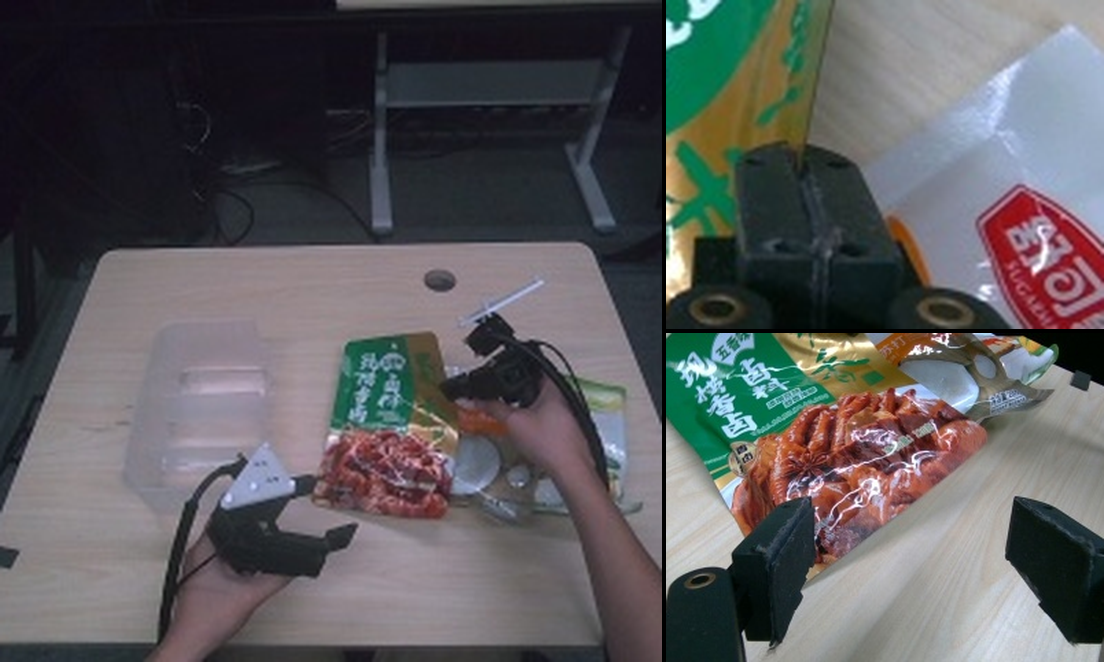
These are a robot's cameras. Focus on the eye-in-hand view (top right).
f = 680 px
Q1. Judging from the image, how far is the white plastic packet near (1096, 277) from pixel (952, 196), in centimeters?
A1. 3.4 cm

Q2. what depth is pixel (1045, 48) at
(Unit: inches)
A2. 6.8 in from the camera.

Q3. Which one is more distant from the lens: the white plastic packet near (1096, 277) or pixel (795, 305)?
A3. The white plastic packet near (1096, 277) lies farther out.

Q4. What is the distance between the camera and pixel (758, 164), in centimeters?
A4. The camera is 9.8 cm from pixel (758, 164).

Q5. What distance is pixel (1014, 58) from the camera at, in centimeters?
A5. Pixel (1014, 58) sits about 17.5 cm away.

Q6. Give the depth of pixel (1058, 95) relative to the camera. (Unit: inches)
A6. It's roughly 6.5 in from the lens.

